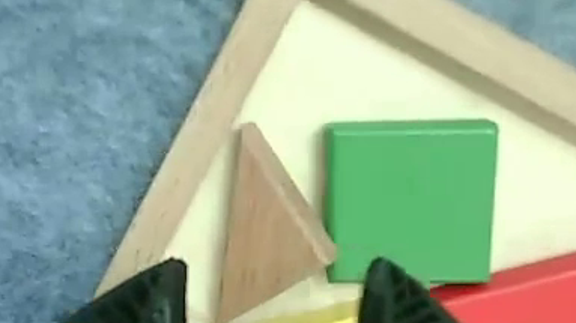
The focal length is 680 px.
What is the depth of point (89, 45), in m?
0.149
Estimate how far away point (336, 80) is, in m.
0.146
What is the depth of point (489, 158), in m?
0.140
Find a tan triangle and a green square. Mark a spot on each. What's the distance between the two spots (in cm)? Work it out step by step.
Tan triangle: pixel (278, 242), depth ≈ 14.4 cm
Green square: pixel (409, 199), depth ≈ 14.3 cm
Gap in the image plane ≈ 2.9 cm
Depth gap = 14.4 − 14.3 = 0.1 cm
Distance = √(gap in the image plane² + depth gap²) = √(2.9² + 0.1²) = 2.9 cm
